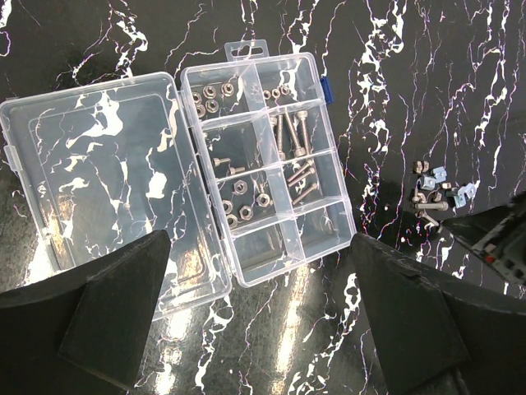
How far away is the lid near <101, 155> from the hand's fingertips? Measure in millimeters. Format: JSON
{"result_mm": 198}

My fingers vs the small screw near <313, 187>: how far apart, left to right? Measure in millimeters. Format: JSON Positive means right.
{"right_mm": 55}

